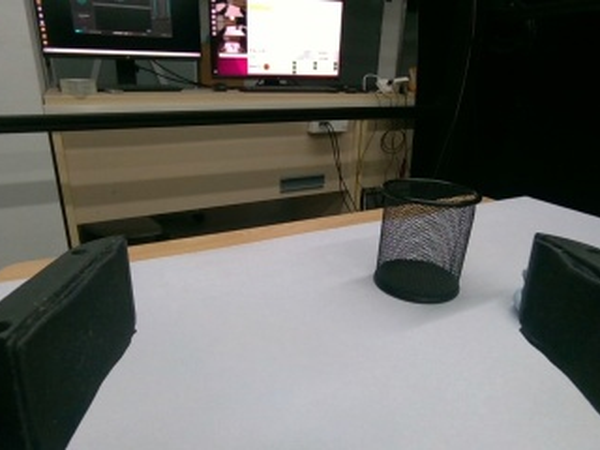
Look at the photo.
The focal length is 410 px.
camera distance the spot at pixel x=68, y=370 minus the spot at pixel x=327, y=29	-1.8 m.
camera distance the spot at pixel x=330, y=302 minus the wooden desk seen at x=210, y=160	-1.1 m.
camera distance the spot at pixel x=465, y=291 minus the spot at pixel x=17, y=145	-0.7 m.
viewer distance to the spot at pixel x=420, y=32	1.5 m.
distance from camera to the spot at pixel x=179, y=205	1.5 m.
